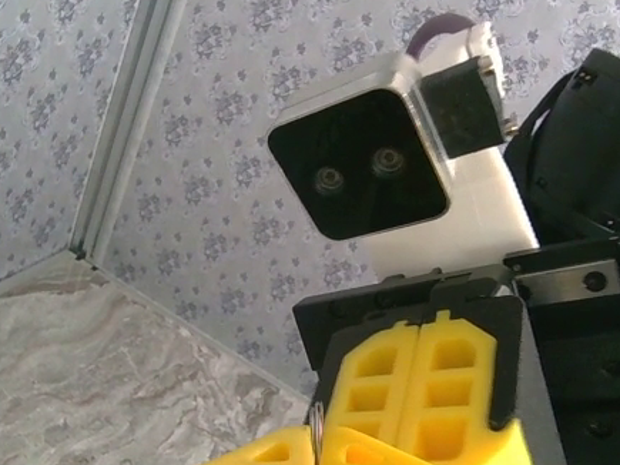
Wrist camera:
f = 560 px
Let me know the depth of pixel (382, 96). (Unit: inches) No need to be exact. Depth: 6 in.
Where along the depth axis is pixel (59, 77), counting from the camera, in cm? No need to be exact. Its depth is about 64 cm.
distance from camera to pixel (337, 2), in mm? 661 mm or so.
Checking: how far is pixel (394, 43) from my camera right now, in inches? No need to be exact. Approximately 26 in.
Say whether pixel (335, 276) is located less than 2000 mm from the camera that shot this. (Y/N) Y
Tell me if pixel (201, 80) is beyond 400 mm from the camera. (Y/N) Y
